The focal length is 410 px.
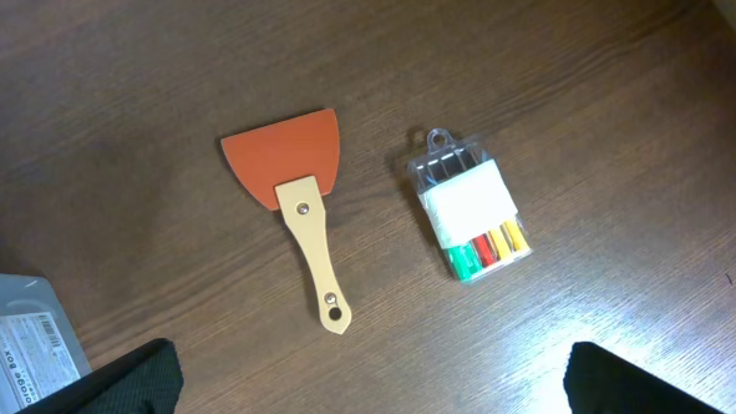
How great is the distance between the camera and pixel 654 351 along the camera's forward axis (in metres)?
0.35

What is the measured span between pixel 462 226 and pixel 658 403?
0.26 metres

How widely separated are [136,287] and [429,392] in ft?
0.84

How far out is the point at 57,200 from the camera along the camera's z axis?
340 millimetres

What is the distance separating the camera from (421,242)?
35.0 cm

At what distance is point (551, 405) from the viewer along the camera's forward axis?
0.33m

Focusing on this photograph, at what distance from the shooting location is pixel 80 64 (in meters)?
0.36

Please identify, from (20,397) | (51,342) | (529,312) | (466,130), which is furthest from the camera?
(466,130)

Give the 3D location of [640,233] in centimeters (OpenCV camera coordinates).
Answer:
(24.7, 2.4, 36.2)

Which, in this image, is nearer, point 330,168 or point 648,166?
point 330,168

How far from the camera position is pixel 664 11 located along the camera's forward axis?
0.40 meters

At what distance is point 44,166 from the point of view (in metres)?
0.34

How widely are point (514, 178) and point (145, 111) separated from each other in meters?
0.34

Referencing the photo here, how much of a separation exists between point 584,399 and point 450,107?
0.32m

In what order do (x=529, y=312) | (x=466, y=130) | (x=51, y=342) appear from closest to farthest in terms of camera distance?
1. (x=51, y=342)
2. (x=529, y=312)
3. (x=466, y=130)

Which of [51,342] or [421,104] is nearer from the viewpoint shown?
[51,342]

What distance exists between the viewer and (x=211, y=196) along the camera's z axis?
34.6cm

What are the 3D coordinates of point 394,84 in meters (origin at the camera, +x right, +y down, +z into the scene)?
(0.024, -0.113, 0.373)

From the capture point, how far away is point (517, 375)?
1.105 feet

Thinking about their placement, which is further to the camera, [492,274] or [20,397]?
[492,274]

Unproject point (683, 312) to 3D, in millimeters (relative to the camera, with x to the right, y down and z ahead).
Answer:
(279, 93, 353)

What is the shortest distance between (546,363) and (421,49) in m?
0.30

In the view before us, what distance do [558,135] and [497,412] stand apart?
250 millimetres
